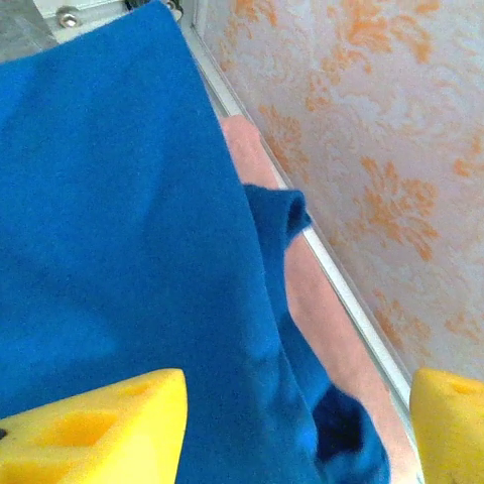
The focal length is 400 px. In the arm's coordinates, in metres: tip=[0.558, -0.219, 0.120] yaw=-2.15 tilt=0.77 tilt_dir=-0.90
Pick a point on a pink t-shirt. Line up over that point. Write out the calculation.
Pink t-shirt: pixel (320, 313)
Going straight down, the gripper lands at: (276, 379)
Offset right in the image ≈ 0.038 m
Offset up in the image ≈ 0.026 m
Image right, in the arm's axes = (cos(yaw), sin(yaw)) = (cos(-2.15), sin(-2.15)) = (-0.547, -0.837)
Image up, in the arm's axes = (-sin(yaw), cos(yaw)) = (0.837, -0.547)
Move = offset right * image right + offset up * image up = 0.038 * (-0.547, -0.837) + 0.026 * (0.837, -0.547) = (0.001, -0.046) m
Goal = tip + move = (0.558, -0.219) + (0.001, -0.046) = (0.559, -0.265) m
Length of the move = sqrt(0.001^2 + (-0.046)^2) = 0.046 m
Lined up already (within 0.02 m)? 0.046 >= 0.02, so no
